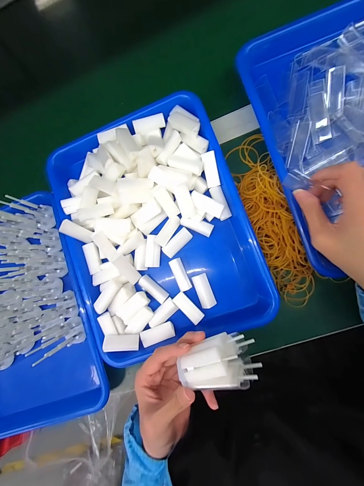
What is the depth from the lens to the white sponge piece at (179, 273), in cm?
28.7
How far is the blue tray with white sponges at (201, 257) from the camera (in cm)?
28.3
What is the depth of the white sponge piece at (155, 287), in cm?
28.9
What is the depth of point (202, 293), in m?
0.271
